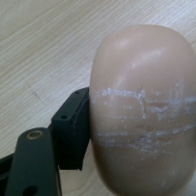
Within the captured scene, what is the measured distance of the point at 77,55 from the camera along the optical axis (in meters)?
0.136

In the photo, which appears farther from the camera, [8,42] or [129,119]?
[8,42]

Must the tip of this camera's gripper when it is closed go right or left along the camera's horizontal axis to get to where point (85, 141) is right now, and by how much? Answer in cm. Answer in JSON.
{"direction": "left", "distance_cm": 3.4}

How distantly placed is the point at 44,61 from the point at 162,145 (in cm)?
10.8

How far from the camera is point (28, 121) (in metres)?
0.145

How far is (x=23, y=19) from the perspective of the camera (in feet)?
0.472

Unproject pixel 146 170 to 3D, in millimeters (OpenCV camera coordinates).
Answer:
(21, 31, 73)

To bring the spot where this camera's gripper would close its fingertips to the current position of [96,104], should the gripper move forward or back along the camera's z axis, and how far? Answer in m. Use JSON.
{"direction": "back", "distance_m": 0.028}

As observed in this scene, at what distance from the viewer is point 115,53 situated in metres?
0.080

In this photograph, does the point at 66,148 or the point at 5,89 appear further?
the point at 5,89

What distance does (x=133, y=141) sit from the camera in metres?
0.073

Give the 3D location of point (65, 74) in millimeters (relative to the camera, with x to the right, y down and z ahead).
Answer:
(-23, -17, 138)

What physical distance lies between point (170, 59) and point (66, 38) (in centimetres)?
8.8

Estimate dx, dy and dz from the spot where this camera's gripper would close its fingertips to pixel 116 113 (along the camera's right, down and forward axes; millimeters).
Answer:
(-20, -1, -35)

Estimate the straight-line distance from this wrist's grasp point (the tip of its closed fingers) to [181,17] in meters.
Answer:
0.075

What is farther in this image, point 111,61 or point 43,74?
point 43,74

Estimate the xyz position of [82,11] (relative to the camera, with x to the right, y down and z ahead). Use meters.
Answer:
(-0.011, -0.065, 0.135)

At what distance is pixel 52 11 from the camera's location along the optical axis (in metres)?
0.140

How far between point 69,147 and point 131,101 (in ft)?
0.104

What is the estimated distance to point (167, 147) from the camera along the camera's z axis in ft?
0.233

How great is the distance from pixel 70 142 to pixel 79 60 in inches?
3.09

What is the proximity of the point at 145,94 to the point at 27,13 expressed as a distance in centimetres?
11.9

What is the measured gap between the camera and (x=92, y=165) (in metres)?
0.135

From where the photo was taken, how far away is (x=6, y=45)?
14.7cm
